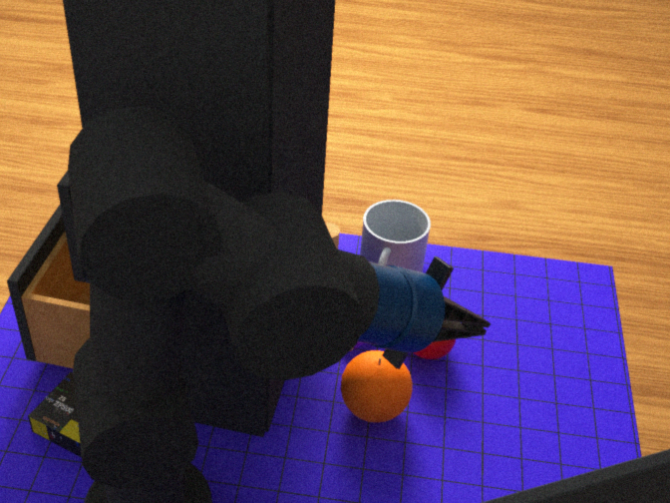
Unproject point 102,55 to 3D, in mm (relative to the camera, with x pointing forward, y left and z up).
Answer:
(749, 191, 161)

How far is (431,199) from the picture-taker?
2.889m

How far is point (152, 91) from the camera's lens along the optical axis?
0.762 meters

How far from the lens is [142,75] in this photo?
75.4cm

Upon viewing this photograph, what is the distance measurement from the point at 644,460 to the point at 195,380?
0.630 meters

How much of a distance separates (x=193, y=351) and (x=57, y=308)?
17.1cm

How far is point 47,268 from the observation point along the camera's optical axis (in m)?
1.052

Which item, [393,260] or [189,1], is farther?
[393,260]

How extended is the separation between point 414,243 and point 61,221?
0.443m

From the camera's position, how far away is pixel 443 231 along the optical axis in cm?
277.7

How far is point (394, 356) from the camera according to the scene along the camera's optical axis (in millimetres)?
834

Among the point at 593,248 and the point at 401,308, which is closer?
the point at 401,308

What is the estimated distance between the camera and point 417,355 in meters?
1.153

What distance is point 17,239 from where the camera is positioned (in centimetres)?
264.3

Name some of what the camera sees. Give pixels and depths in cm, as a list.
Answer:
- mug [395, 228]: 128.4 cm

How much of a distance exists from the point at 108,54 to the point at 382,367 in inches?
18.65

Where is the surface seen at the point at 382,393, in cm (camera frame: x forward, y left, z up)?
(102.3, -5.3, -15.8)

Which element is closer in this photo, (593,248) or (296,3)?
(296,3)
